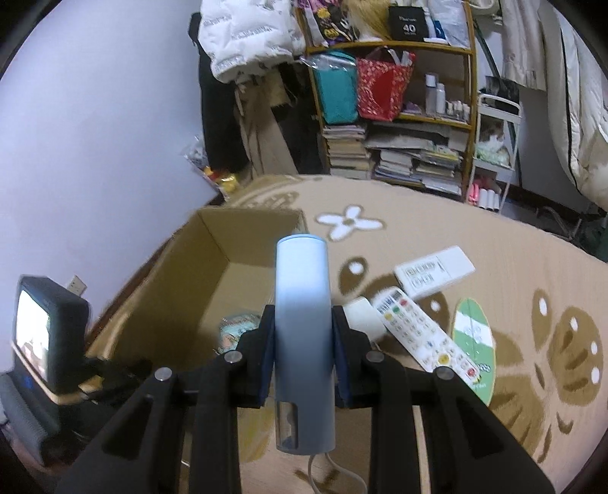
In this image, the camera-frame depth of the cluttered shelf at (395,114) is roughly 744 mm.
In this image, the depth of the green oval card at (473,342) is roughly 193 mm.
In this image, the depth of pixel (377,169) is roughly 1012 mm.
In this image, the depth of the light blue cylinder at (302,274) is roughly 105 mm.
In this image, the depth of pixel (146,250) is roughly 1002 mm.
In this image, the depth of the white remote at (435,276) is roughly 254 mm.
